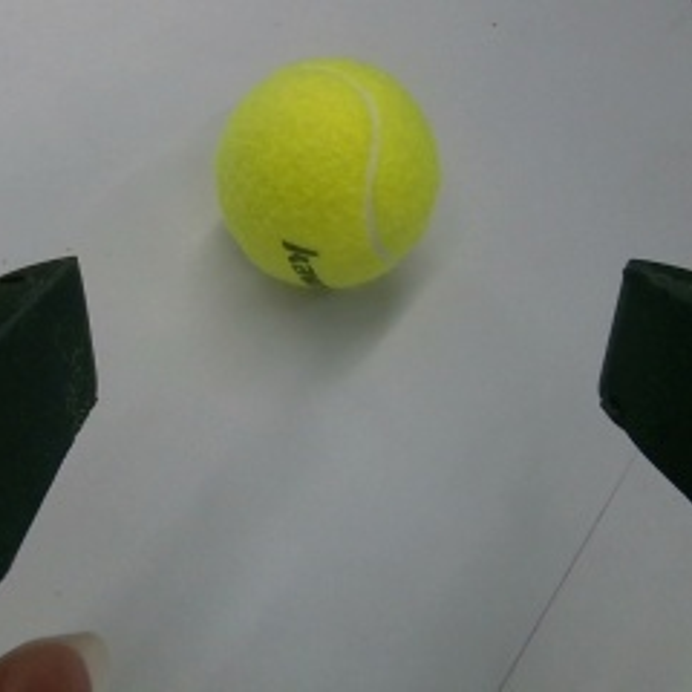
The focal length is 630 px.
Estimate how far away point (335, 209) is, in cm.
16.1
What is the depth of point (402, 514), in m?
0.179
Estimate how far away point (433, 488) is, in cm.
18.4
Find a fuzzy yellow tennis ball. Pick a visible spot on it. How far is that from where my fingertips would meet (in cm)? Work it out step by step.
Where the fingertips would meet: pixel (335, 319), depth ≈ 10.8 cm
Fuzzy yellow tennis ball: pixel (327, 165), depth ≈ 15.8 cm
Forward = object depth − fingertip depth = 15.8 − 10.8 = 5.0 cm
Right of the fingertips ≈ 0.0 cm
Down from the fingertips ≈ -4.1 cm
Distance = √(forward² + right² + down²) = √(5.0² + 0.0² + (-4.1)²) = 6.5 cm
